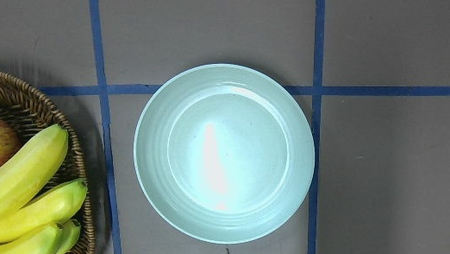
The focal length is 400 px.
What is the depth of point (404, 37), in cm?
42.3
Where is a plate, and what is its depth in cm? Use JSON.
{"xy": [223, 148], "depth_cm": 45.3}
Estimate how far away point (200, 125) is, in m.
0.448
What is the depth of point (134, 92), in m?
0.448
